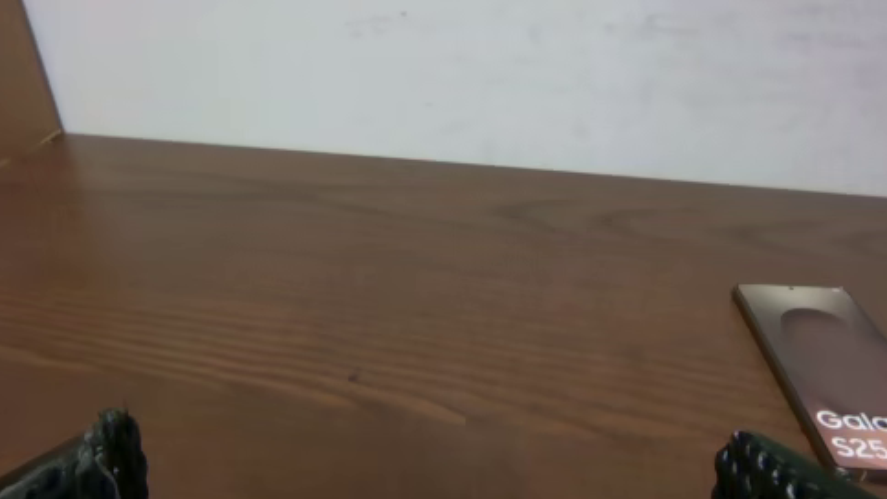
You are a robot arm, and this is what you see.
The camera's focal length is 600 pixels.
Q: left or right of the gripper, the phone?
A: Right.
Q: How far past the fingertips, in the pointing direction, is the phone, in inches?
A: 6.5 inches.
